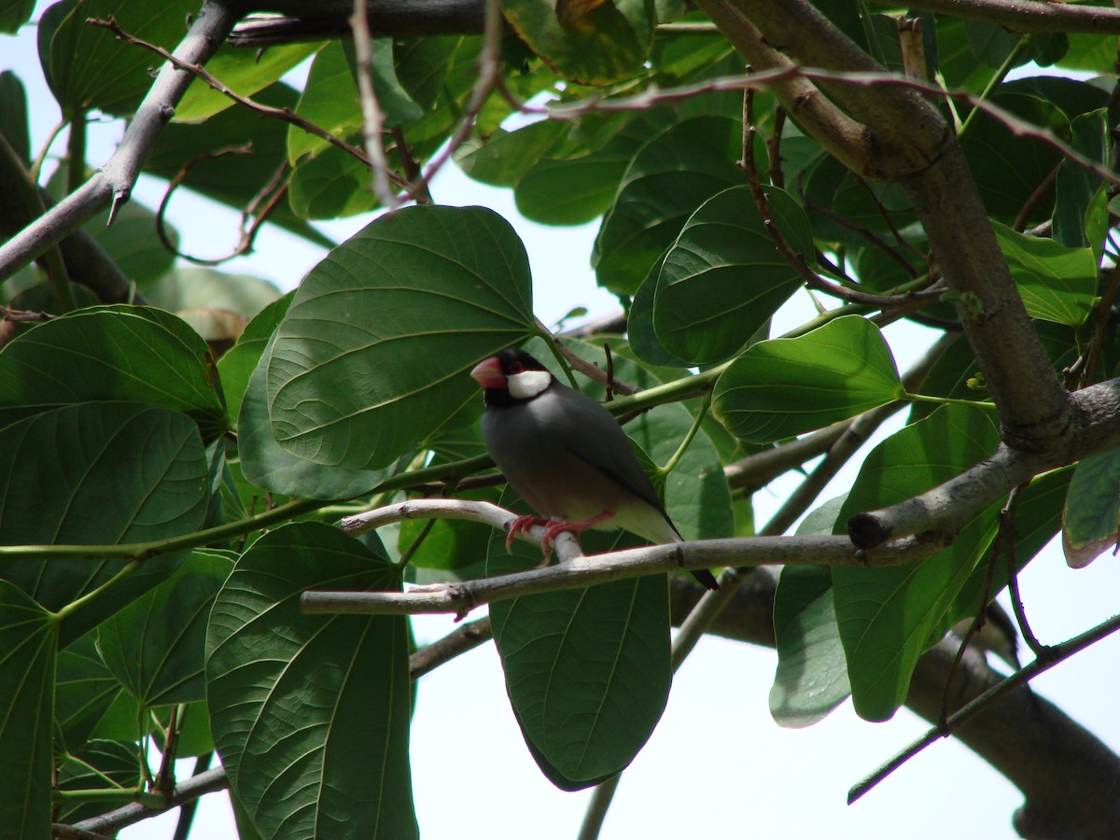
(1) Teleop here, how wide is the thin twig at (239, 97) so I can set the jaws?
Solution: 0.4 centimetres
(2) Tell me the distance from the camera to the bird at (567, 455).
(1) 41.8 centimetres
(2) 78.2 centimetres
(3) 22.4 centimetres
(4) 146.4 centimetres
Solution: (2)
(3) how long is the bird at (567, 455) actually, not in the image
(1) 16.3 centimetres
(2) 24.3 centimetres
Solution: (1)
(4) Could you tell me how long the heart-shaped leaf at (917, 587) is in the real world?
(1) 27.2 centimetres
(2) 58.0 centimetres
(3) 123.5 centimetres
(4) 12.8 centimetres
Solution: (4)
